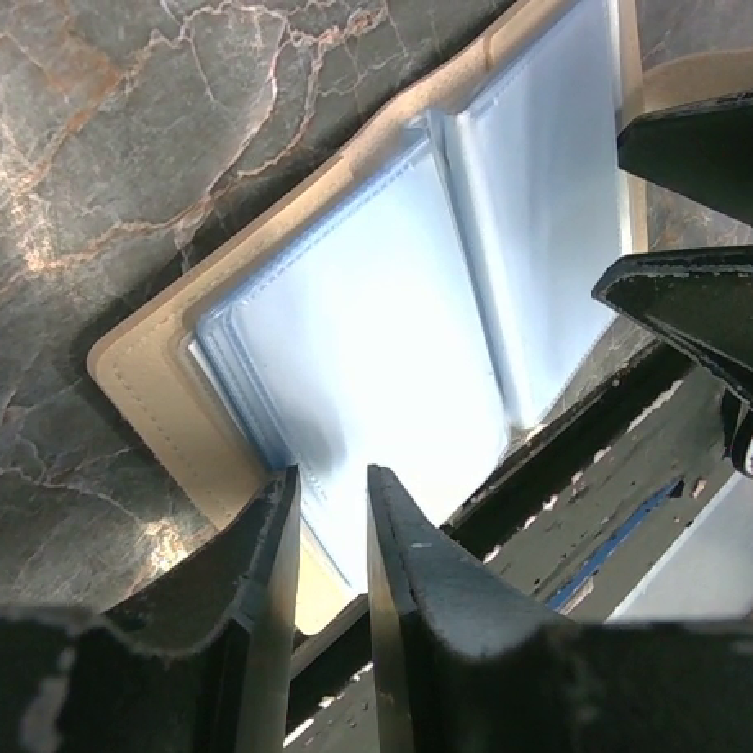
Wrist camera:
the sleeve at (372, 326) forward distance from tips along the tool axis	2.4 cm
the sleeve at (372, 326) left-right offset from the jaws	right: 0.9 cm
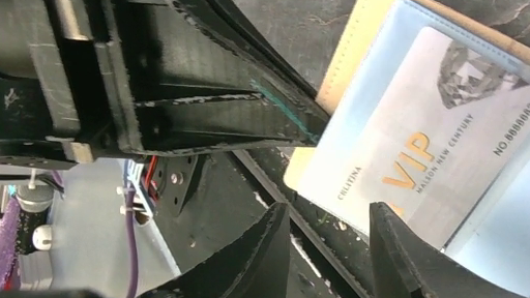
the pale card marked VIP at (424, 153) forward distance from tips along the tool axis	3.3 cm
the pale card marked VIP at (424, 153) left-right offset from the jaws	right: 3.7 cm
